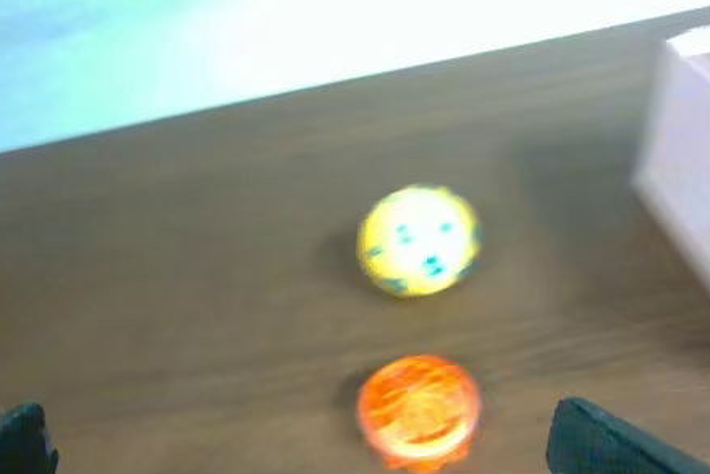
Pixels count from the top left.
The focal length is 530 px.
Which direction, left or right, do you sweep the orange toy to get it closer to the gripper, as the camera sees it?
left
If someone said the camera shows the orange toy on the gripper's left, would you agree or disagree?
disagree
